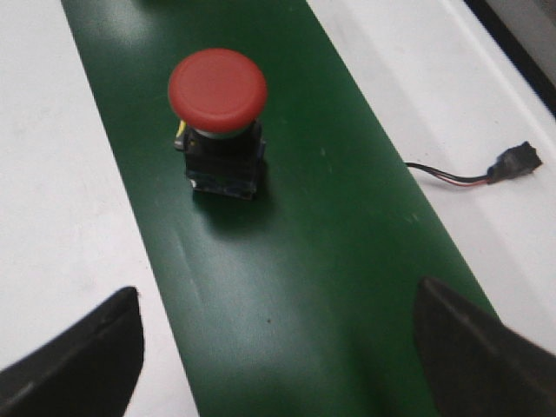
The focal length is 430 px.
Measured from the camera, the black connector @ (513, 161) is 31.4cm away.
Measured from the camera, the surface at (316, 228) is 21.7cm away.
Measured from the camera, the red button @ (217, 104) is 15.4cm away.
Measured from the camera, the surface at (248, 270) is 20.6cm away.
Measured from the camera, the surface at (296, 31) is 26.8cm away.
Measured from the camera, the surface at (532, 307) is 28.3cm away.
